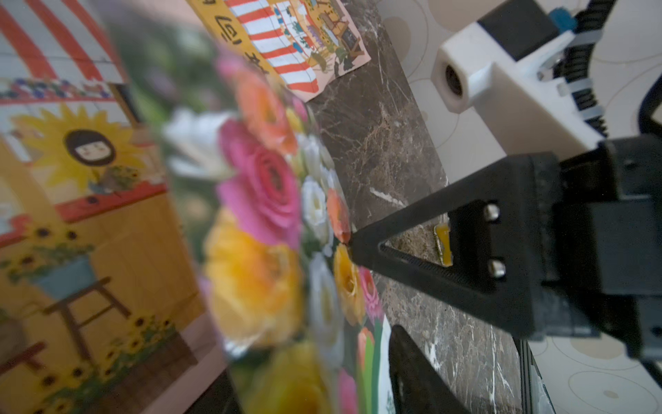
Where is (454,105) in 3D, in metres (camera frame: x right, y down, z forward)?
(0.076, -0.057, 0.139)

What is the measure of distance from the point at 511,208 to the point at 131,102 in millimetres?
147

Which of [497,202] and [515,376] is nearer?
[497,202]

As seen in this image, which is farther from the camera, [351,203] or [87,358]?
[351,203]

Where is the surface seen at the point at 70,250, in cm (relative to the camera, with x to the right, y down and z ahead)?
(-7.1, 1.1, 6.4)

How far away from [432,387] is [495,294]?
0.169 feet

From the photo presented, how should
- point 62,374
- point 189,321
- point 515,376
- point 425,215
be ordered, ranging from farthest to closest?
point 515,376, point 425,215, point 189,321, point 62,374

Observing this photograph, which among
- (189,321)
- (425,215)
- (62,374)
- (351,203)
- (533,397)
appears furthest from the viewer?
(533,397)

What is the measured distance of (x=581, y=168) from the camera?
8.5 cm

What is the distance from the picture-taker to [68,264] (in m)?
0.06

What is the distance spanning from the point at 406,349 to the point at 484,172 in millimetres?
73

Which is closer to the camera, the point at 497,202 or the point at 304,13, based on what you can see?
the point at 497,202

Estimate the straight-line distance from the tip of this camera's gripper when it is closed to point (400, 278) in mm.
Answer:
44

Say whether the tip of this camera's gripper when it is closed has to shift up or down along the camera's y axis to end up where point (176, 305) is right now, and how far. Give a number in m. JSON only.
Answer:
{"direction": "up", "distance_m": 0.019}

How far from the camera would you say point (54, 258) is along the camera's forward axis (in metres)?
0.06

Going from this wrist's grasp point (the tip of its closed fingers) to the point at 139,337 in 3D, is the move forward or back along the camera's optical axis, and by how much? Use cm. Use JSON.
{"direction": "back", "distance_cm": 2.5}

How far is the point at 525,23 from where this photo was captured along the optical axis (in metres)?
0.11

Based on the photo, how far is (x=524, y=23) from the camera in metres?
0.11

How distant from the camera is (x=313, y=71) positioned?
0.514 ft

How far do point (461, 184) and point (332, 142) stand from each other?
0.09 meters

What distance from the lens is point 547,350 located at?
439mm

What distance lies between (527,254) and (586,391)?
62.3cm

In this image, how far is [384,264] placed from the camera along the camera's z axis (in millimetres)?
118

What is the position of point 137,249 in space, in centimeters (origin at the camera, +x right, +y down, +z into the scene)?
(-6.1, 1.3, 7.4)

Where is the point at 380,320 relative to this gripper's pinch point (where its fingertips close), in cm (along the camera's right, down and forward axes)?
(3.3, 1.6, 5.0)

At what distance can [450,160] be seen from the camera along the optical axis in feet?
1.23

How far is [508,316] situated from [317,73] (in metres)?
0.16
